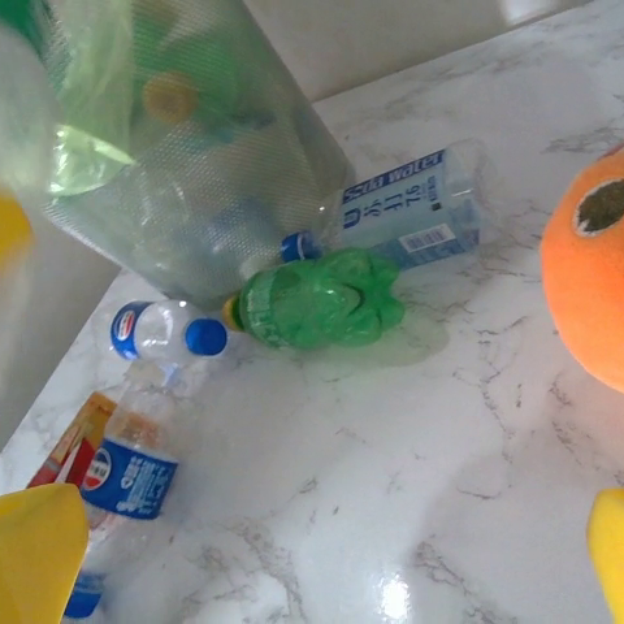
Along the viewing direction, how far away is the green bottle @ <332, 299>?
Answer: 11.9 in.
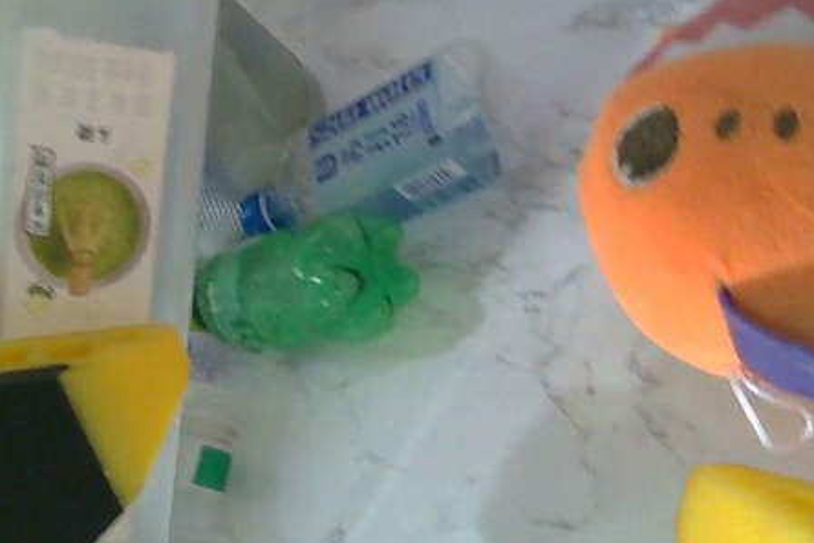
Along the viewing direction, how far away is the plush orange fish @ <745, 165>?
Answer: 6.9 in.
